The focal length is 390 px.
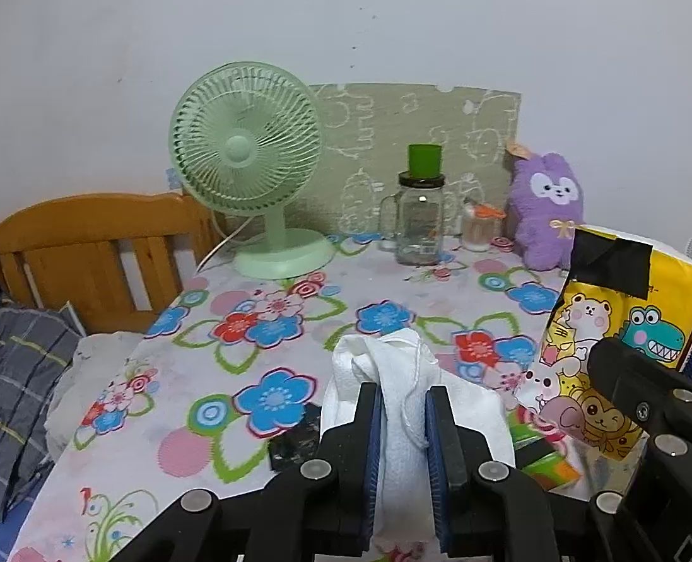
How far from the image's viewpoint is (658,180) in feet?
1.971

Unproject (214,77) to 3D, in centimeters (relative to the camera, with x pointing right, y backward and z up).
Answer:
(-17.4, -42.4, 25.5)

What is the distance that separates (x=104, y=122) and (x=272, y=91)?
509mm

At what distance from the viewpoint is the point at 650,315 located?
9.1 cm

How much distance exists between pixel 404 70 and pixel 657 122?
1.720 feet

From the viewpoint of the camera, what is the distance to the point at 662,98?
1.708 feet

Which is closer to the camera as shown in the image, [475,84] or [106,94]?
[475,84]

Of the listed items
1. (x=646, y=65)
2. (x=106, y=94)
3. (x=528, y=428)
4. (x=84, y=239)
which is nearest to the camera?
(x=528, y=428)

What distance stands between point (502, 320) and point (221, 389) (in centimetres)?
34.0

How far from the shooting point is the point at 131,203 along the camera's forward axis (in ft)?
2.344

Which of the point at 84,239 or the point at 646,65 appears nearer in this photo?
the point at 646,65

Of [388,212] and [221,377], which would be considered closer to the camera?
[221,377]

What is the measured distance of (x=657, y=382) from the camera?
0.074 m

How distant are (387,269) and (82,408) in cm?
52.1

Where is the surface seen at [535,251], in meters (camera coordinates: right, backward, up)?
(0.301, -0.566, 0.049)

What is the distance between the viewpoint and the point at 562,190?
0.564 metres

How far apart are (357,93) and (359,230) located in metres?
0.259

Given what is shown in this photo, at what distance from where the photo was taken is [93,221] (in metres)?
0.743

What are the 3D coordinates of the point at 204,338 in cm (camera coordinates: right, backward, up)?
(-17.8, -46.0, -6.9)

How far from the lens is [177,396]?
37.0 centimetres

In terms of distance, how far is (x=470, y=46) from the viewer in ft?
1.830

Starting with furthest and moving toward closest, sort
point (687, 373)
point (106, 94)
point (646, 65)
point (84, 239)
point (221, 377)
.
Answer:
point (84, 239) > point (106, 94) > point (646, 65) > point (221, 377) > point (687, 373)

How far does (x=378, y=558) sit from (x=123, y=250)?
2.728 feet
